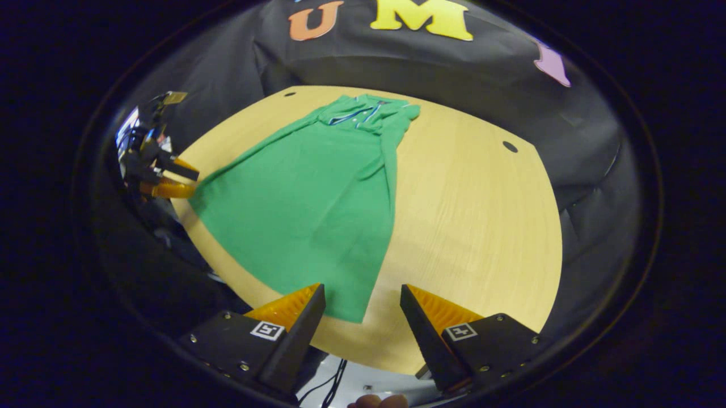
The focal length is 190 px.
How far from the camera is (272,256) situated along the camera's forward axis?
201 millimetres

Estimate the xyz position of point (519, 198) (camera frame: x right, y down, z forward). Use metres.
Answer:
(0.305, -0.025, 0.261)

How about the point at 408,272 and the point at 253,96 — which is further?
the point at 253,96

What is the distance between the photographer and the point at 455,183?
27.6 centimetres

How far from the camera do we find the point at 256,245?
208 millimetres

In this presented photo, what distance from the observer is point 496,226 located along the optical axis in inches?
8.91

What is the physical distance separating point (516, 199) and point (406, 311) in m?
0.316

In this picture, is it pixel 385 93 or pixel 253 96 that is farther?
pixel 253 96

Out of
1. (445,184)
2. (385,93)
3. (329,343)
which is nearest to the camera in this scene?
(329,343)

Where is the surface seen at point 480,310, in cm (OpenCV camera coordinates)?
(14.5, 14.3, 15.7)

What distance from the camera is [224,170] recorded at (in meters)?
0.294

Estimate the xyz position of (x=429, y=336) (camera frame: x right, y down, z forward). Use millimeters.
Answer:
(35, 78, 70)

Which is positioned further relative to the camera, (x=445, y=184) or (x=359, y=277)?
(x=445, y=184)

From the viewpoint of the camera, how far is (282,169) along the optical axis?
290 mm

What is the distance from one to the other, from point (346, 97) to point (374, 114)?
0.627 ft

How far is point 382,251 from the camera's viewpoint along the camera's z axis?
20.9 cm

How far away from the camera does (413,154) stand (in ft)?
1.038

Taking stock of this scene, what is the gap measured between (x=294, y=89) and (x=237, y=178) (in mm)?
664

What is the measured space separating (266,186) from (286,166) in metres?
0.055

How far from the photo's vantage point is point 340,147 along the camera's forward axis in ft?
1.066

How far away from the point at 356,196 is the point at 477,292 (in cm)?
22.2

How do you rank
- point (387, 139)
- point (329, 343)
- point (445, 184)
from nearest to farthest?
point (329, 343)
point (445, 184)
point (387, 139)

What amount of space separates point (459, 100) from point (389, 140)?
1.354 ft
